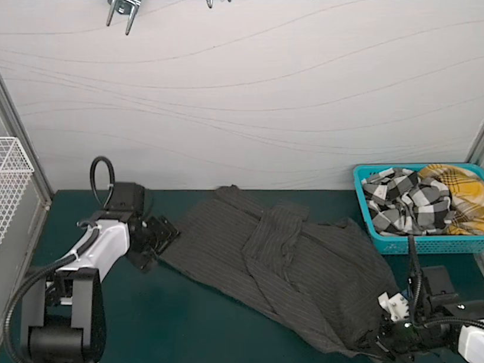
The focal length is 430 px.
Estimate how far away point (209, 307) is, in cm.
104.5
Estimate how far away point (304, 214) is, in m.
1.198
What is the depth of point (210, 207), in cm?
120.5
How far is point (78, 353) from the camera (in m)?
0.548
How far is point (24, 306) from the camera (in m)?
0.550
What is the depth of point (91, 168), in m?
0.915
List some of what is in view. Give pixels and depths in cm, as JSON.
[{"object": "black white checked shirt", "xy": [401, 201], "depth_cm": 111.9}]
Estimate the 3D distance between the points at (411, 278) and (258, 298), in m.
0.381
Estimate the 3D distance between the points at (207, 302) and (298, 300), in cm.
21.5
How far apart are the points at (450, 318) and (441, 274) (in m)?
0.100
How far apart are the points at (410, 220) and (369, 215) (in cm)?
11.5
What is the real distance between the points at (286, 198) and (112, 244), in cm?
66.8
